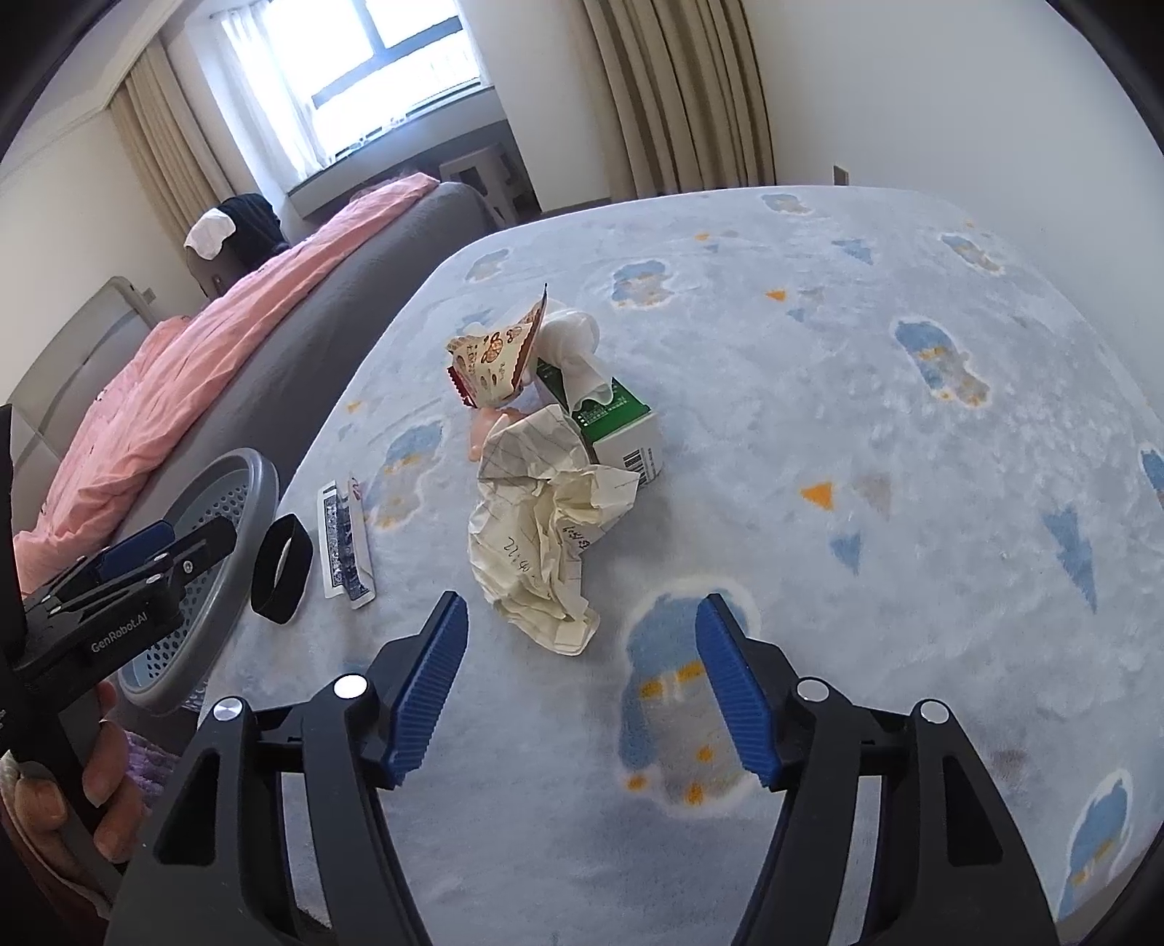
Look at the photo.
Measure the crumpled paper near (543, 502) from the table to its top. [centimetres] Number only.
5.5
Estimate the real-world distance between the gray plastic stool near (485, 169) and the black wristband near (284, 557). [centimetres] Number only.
213.8
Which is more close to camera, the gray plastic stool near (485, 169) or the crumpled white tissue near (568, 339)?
crumpled white tissue
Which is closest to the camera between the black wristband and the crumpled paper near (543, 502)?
crumpled paper
